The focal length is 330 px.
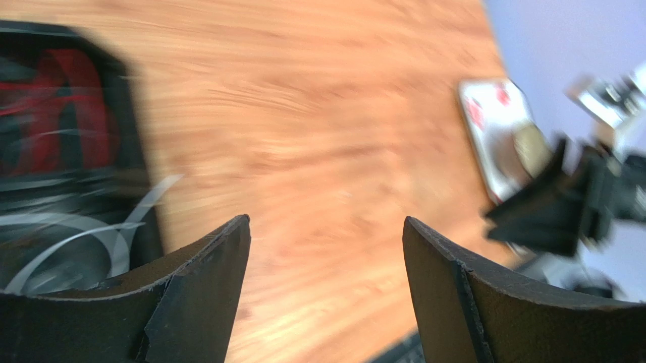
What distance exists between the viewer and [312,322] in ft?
1.252

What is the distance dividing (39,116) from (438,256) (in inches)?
13.49

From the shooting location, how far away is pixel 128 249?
0.270m

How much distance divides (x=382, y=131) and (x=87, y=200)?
39.5 cm

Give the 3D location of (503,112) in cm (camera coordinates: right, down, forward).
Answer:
(39.9, -16.3, 73.7)

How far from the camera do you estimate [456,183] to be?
590 mm

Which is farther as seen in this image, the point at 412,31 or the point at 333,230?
the point at 412,31

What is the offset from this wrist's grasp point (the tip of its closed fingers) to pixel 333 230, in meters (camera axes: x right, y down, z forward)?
(0.008, 0.041, 0.275)

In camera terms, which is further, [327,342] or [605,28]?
[605,28]

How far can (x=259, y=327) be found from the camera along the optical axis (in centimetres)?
34.7

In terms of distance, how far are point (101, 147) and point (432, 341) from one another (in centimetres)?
32.4

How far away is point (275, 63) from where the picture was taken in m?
0.433

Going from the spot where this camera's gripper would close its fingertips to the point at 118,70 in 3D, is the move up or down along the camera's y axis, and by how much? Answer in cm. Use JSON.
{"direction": "up", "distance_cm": 12.0}

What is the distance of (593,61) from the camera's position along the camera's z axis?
2.276 ft

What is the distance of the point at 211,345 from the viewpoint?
101 mm

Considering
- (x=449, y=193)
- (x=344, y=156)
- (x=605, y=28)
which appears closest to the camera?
(x=344, y=156)

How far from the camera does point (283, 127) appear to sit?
0.418 meters

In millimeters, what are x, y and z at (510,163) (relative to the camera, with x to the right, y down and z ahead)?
(350, -41, 622)

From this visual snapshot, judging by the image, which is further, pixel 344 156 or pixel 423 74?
pixel 423 74

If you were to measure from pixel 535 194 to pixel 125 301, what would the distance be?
382 mm

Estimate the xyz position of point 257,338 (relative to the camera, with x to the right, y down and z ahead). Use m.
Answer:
(-0.074, 0.162, 0.344)

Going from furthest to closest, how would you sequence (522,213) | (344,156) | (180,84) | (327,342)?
1. (344,156)
2. (327,342)
3. (180,84)
4. (522,213)

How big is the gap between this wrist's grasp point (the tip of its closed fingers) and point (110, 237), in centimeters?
21.5

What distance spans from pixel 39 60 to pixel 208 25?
18.6 cm

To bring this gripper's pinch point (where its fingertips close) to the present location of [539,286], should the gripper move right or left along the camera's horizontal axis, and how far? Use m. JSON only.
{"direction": "right", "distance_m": 0.051}

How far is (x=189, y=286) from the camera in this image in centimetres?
8.3

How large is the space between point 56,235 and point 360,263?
12.72 inches
